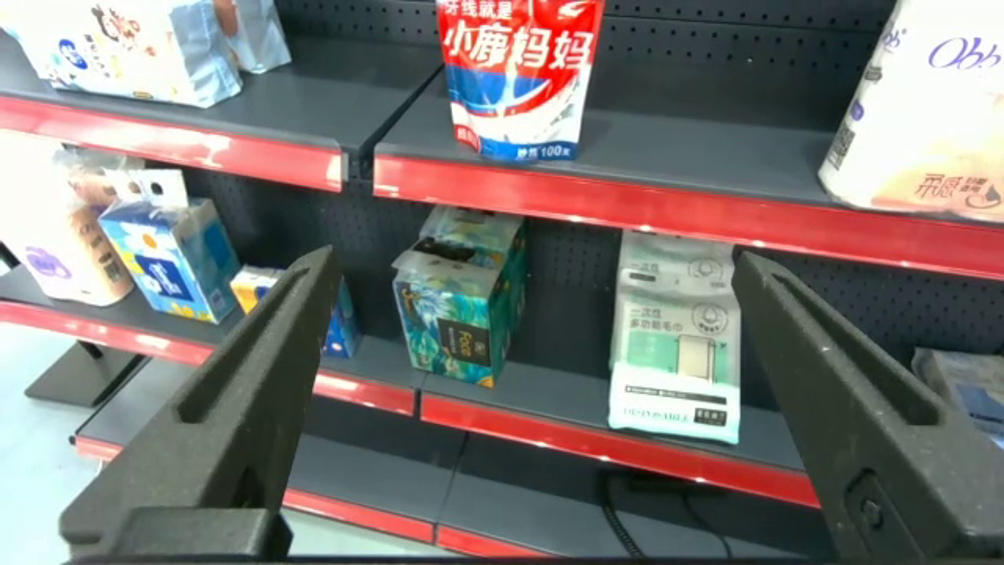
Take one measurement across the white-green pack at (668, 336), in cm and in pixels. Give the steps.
True size ≈ 16.8 cm
Edges: (614, 333), (739, 341)
Apparent size = √((739 - 614)² + (341 - 333)²) = 125 px
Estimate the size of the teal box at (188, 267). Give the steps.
True size ≈ 19.1 cm
Edges: (150, 203), (221, 321)
Apparent size = √((221 - 150)² + (321 - 203)²) = 138 px
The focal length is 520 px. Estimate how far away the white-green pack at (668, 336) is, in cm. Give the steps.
Distance from the camera = focal length × true size / apparent size = 520 × 16.8 / 125 = 69.9 cm
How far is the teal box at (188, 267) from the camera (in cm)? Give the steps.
Distance from the camera = focal length × true size / apparent size = 520 × 19.1 / 138 = 72.0 cm
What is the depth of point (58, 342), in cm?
125.6
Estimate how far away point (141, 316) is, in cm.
79.4
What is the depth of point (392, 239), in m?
0.86
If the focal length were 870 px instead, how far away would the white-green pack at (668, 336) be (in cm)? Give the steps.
Distance from the camera = focal length × true size / apparent size = 870 × 16.8 / 125 = 116.9 cm
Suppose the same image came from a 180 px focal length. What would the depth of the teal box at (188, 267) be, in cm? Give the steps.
Distance from the camera = focal length × true size / apparent size = 180 × 19.1 / 138 = 24.9 cm
